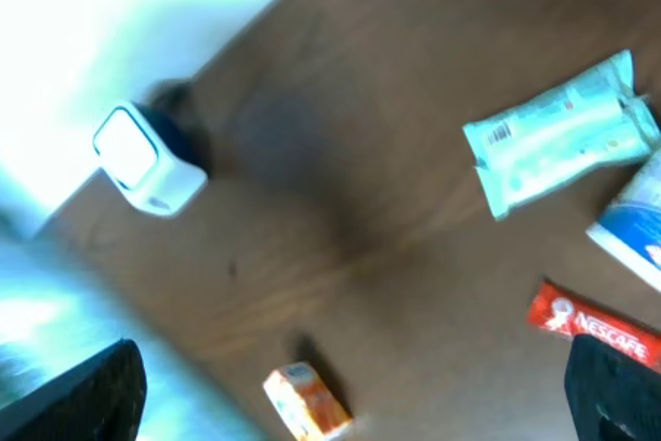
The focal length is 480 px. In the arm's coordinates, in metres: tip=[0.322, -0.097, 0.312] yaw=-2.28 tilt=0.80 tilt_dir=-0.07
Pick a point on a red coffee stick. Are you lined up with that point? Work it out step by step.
Red coffee stick: at (566, 315)
Spot straight below the gripper: (565, 316)
Gap right in the image ≈ 0.001 m
Gap up in the image ≈ 0.001 m
Image right, in the arm's axes = (cos(yaw), sin(yaw)) = (cos(-2.28), sin(-2.28)) = (-0.651, -0.759)
Image up, in the arm's axes = (-sin(yaw), cos(yaw)) = (0.759, -0.651)
Move = gap right × image right + gap up × image up = 0.001 × (-0.651, -0.759) + 0.001 × (0.759, -0.651) = (0.000, -0.001) m
Goal = tip + move = (0.322, -0.097) + (0.000, -0.001) = (0.322, -0.098) m
Distance to move = √(0.000² + (-0.001)²) = 0.001 m
Lined up (within 0.02 m)? 0.001 < 0.02, so yes
